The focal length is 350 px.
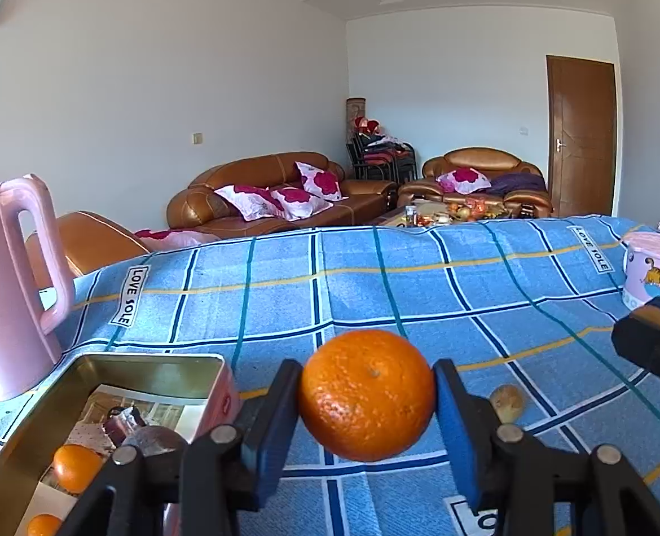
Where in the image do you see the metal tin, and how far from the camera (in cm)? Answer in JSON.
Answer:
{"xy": [95, 369], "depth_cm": 24.0}

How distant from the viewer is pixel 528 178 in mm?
3052

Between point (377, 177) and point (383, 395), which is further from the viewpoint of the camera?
point (377, 177)

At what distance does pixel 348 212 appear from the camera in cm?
276.9

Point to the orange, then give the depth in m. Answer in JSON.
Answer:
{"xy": [366, 394], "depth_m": 0.097}

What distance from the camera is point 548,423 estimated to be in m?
0.18

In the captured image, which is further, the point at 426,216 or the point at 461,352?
the point at 426,216

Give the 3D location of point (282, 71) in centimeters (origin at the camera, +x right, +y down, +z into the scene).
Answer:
(-55.0, -207.2, 322.1)

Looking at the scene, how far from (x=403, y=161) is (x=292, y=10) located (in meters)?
2.28

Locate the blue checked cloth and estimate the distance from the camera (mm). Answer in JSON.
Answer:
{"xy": [377, 279], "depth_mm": 378}

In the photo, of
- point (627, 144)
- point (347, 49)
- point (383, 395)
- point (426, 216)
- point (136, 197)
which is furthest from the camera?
point (347, 49)

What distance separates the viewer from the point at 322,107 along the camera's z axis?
3.89m

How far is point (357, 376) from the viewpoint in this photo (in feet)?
0.33

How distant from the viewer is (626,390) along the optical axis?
180mm

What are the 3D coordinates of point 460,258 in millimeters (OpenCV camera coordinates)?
(157, -13, 395)

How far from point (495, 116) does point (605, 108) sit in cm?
146.3

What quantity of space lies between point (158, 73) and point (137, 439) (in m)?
2.79

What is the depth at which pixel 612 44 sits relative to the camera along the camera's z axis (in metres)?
2.42

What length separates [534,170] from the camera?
3216 mm

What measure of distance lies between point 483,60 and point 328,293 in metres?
4.36
